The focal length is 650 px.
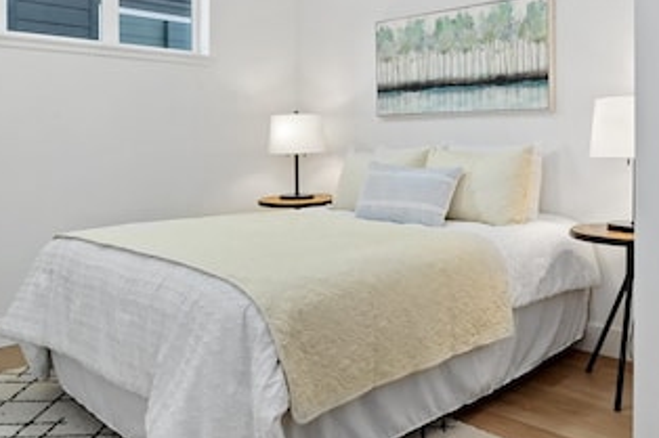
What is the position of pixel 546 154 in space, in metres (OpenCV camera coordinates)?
(1.17, -0.35, 3.38)

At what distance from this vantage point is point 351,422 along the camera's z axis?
7.03 ft

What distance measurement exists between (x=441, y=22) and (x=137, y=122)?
195 centimetres

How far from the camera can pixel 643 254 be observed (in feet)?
5.70

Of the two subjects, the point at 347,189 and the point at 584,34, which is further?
the point at 347,189

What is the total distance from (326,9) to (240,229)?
7.62 feet

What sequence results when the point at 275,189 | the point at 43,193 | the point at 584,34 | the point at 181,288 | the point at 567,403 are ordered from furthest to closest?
1. the point at 275,189
2. the point at 43,193
3. the point at 584,34
4. the point at 567,403
5. the point at 181,288

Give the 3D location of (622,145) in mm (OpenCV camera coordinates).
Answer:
(1293, -323, 2731)

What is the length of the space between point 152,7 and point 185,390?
2.97 m

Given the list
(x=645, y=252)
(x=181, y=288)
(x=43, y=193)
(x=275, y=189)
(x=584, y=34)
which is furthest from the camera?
(x=275, y=189)

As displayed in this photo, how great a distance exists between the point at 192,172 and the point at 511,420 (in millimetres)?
2601

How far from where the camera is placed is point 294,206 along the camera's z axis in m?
4.27

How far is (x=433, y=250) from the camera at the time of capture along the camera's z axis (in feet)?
7.97

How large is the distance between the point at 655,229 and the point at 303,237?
54.1 inches

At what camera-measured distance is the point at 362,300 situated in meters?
2.08

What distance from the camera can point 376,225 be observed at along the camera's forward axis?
2976mm

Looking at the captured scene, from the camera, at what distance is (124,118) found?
3.97 meters

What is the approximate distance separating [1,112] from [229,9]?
1.60m

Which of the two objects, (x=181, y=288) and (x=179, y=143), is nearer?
(x=181, y=288)

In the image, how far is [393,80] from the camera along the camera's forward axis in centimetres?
410

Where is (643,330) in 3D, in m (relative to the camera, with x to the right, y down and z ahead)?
(0.87, 0.30, 1.77)

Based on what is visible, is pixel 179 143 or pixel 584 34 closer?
pixel 584 34

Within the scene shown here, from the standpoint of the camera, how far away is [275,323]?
186 cm
